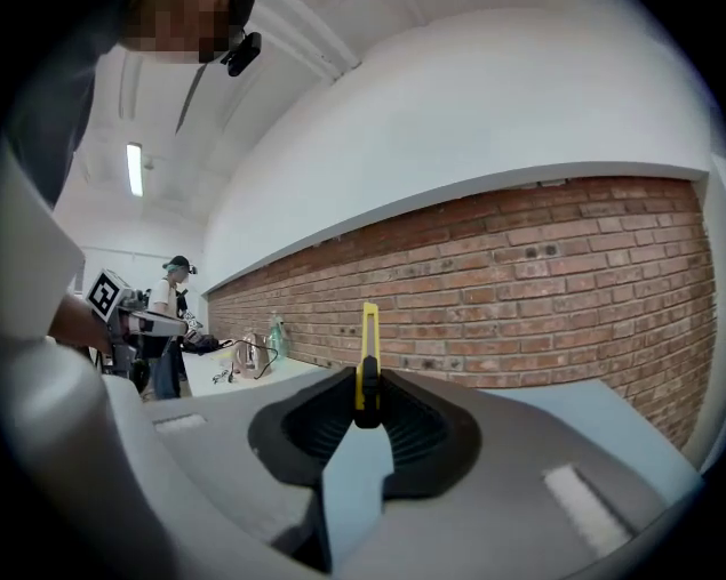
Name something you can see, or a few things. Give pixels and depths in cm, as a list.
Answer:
- thin yellow utility knife (368, 364): 11.2 cm

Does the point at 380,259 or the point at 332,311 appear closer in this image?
the point at 380,259

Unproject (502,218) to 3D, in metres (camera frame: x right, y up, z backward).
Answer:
(0.455, 0.236, -0.451)

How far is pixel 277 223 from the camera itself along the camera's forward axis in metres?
0.937

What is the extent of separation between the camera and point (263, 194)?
43.70 inches

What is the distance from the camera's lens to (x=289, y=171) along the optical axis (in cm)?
91.8

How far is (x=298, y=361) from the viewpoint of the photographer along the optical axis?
37.32 inches

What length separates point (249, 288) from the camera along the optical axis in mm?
1423

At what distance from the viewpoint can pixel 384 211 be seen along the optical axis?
0.588 m

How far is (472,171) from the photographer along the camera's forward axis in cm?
38.7

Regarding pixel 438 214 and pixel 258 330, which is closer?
pixel 438 214

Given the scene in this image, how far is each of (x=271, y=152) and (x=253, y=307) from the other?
1.348 m

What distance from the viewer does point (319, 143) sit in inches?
30.53

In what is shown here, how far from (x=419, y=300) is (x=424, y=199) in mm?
351

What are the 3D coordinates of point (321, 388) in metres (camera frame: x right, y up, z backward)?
(-0.021, -0.050, -0.080)

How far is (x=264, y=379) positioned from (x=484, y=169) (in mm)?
1120

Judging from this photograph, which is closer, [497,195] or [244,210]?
[497,195]

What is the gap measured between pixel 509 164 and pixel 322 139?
89.6 cm
